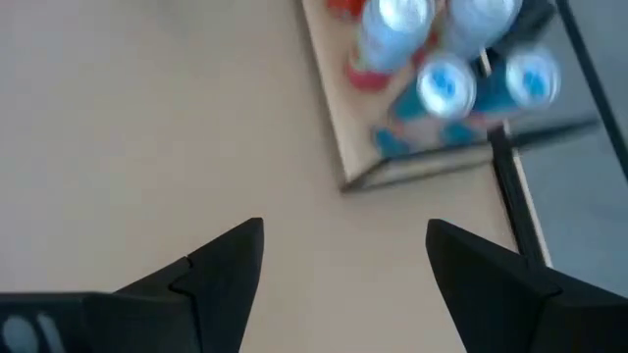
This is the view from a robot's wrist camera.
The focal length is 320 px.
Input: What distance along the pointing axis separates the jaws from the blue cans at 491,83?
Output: 20.6 centimetres.
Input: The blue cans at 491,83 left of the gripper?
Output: No.
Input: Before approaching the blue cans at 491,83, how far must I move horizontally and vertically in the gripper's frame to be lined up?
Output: 14.7 centimetres to the right; 3.5 centimetres up.
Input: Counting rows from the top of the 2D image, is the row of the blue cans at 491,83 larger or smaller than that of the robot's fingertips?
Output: Smaller.
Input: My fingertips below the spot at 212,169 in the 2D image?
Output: Yes.
